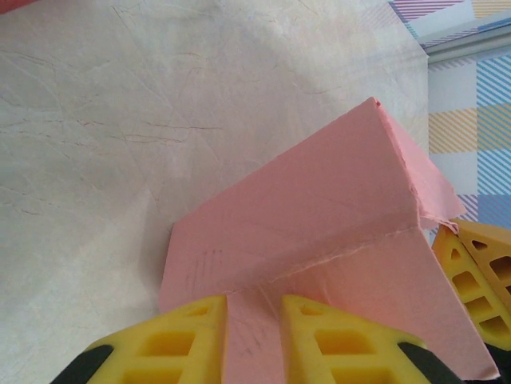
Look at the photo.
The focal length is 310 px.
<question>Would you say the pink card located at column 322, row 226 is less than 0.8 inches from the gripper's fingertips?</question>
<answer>no</answer>
